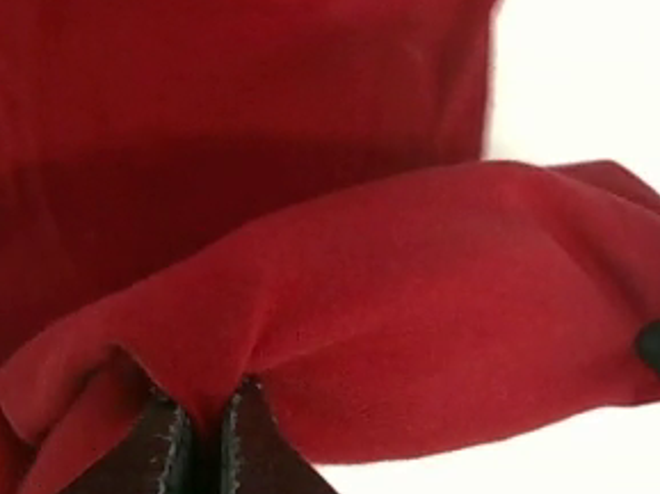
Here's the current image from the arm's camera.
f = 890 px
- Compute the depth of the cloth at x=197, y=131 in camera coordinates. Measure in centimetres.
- About 27.0 cm.
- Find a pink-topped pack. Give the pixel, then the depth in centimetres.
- This image doesn't seem to have a pink-topped pack in it.
